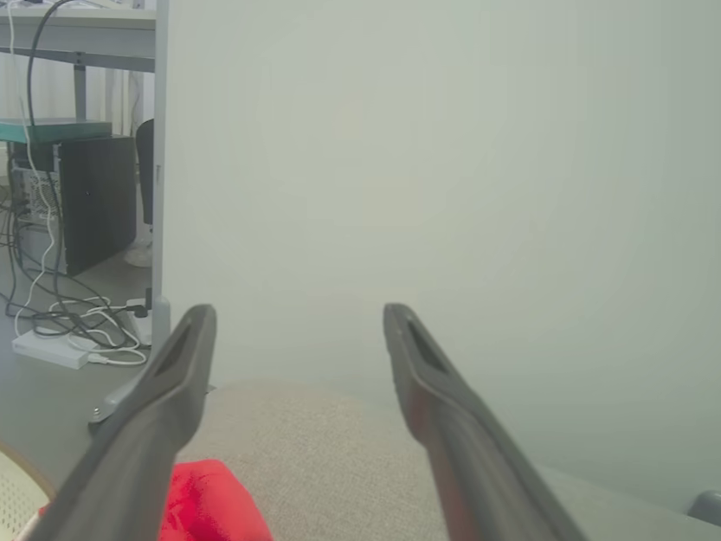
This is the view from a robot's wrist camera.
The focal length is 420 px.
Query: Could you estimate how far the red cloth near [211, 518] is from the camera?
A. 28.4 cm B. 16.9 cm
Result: B.
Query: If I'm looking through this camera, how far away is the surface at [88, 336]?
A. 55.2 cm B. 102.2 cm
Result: B.
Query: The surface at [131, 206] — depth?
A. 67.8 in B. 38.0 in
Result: A.
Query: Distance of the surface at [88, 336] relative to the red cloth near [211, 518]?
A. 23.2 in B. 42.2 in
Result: B.
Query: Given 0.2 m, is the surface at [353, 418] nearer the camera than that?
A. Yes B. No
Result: B.
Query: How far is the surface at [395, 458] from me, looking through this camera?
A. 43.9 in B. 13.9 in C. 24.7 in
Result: B.
